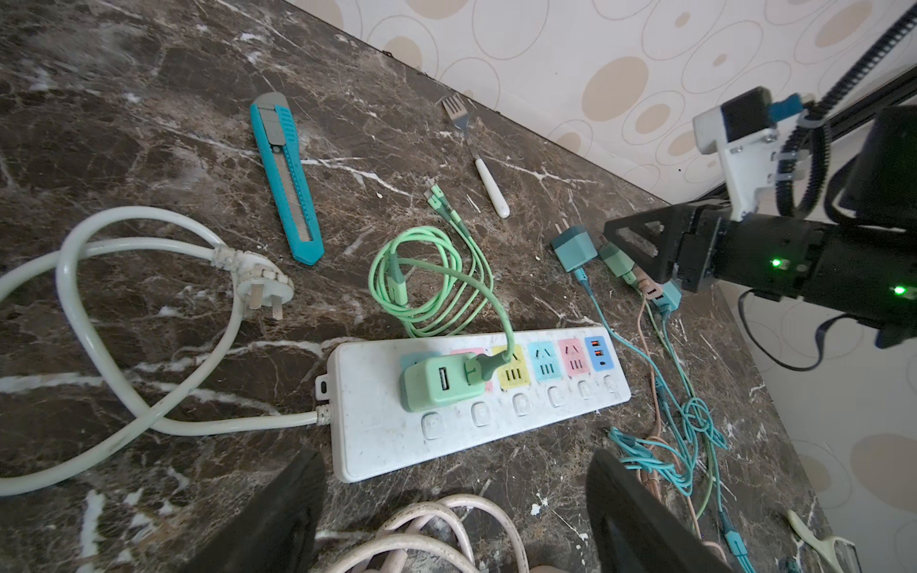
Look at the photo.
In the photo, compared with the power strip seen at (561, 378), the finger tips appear lower.
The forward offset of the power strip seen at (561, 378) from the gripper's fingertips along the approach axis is 170 millimeters.
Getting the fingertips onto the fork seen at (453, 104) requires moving 6 millimeters right, 99 millimeters up and 422 millimeters forward.
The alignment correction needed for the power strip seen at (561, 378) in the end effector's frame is 104 millimeters right and 119 millimeters down.
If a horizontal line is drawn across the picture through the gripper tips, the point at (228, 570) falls below it.
